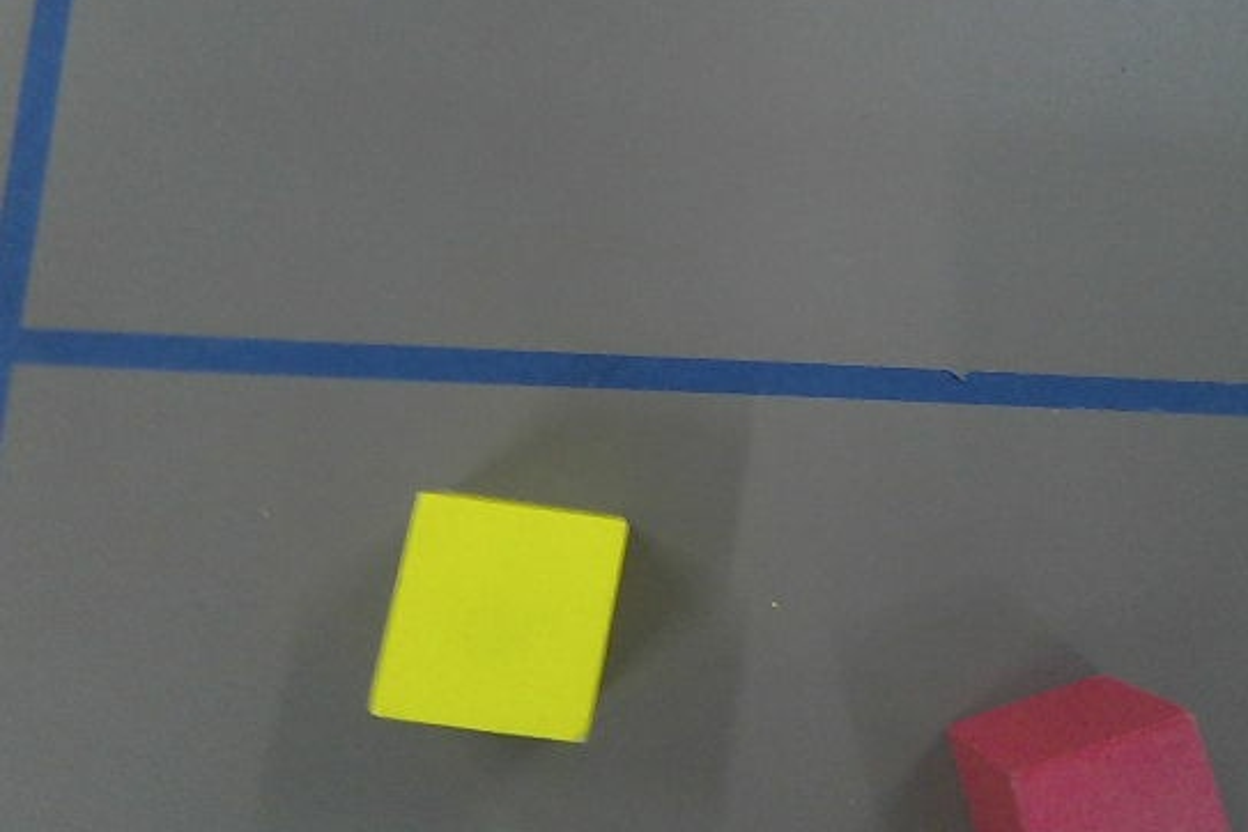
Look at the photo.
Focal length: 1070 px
Q: Planning a pinch grasp on the yellow block seen at (509, 584): how wide is it?
A: 49 mm.
